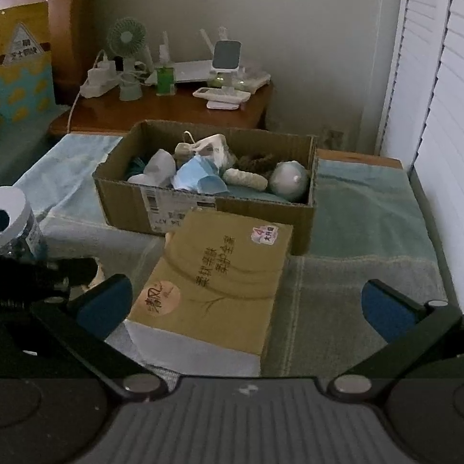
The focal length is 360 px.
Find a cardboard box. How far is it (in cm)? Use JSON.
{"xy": [131, 207], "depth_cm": 35.3}
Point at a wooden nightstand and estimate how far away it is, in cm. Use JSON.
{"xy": [96, 115], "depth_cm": 76.8}
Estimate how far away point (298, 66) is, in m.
0.962
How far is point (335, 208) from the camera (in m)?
0.411
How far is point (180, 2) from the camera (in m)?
0.903
